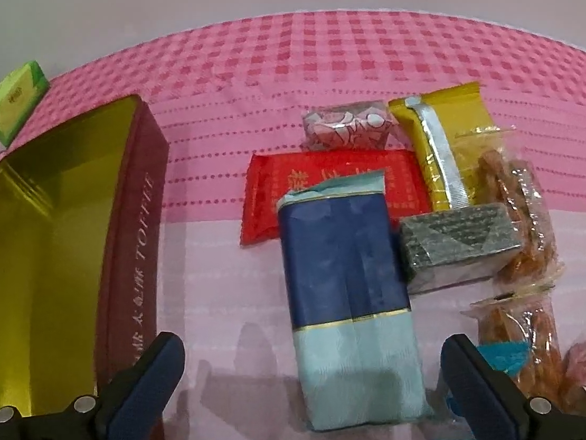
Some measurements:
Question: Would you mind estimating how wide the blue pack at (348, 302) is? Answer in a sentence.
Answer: It's about 5.2 cm across.

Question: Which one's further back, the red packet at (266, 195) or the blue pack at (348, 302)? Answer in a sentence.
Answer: The red packet is deeper.

